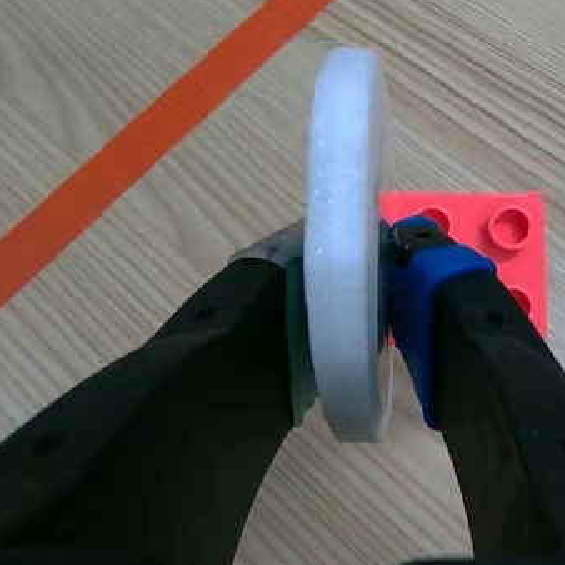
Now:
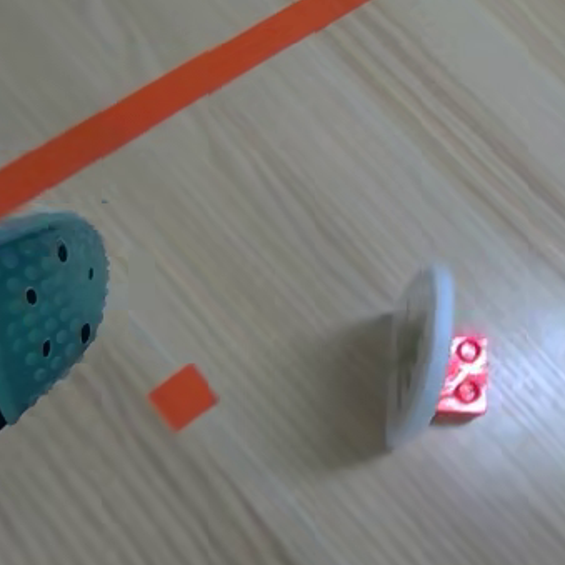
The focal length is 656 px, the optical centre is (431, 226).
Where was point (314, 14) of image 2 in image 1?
[293, 9]
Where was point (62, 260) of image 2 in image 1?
on the gripper
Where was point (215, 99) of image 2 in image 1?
[175, 158]
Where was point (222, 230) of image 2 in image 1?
hidden
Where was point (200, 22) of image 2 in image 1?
[148, 60]
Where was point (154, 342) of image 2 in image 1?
hidden
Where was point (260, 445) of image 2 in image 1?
out of view
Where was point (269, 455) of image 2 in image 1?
out of view
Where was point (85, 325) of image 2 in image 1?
on the gripper
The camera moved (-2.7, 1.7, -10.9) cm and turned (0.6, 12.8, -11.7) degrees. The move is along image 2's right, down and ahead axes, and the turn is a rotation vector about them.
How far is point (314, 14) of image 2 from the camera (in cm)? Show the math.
Same point in image 1: (293, 9)
Lens distortion: small
Without the rotation = (293, 9) rotated by (-0.6, -12.8, 11.7) degrees = (183, -38)
Disparity in x = 183 - 314 = -131 px
Pixels from centre = 183 - 431 = -248 px
Depth = (focal length × move right - pixels from centre × move ahead) / disparity = (656 × (-2.7) - (-248) × (-10.9)) / (-131) = (-1771.2 - 2703.2) / (-131) = -4474.4 / (-131) = 34.2 cm
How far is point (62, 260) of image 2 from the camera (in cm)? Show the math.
Same point in image 1: it moves with the camera, so can't triangulate
Depth by eye ≈ 9.5 cm
